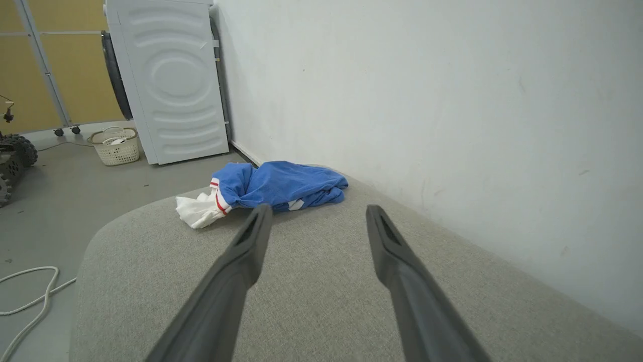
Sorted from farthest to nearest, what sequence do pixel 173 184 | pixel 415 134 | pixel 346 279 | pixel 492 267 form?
1. pixel 173 184
2. pixel 415 134
3. pixel 492 267
4. pixel 346 279

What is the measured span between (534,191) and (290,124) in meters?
0.796

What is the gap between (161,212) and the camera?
434 mm

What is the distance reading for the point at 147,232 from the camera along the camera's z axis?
0.381 m

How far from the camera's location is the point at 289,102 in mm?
954

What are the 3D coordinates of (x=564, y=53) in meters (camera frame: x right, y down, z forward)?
(0.331, -0.170, 0.314)

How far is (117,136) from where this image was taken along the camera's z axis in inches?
57.00

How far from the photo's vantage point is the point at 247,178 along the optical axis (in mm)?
410

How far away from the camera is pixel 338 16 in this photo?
0.633 meters

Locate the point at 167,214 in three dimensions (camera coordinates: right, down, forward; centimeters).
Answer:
(-25.7, 6.0, 42.2)

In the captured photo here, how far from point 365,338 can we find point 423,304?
198 millimetres

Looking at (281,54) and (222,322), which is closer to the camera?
(222,322)

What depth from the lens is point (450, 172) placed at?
0.498 metres

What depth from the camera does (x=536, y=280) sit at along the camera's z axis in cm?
31.6

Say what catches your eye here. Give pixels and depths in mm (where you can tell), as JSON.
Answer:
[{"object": "wicker basket", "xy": [115, 145], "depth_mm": 1365}, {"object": "white washing machine", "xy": [171, 76], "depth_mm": 1258}, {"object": "white cable", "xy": [47, 295]}]

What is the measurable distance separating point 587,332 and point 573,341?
34mm

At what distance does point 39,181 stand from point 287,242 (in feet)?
5.856

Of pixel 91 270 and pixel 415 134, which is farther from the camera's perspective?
pixel 415 134
